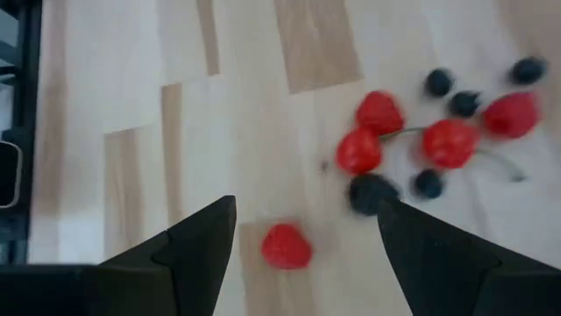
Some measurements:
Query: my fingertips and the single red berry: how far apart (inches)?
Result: about 1.6 inches
